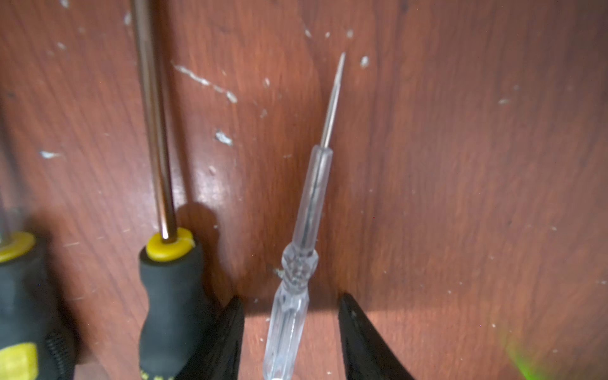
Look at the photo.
Would lining up on the black-and-yellow screwdriver handle at pixel (x=171, y=312) mean heading right? Reply YES or NO. -> NO
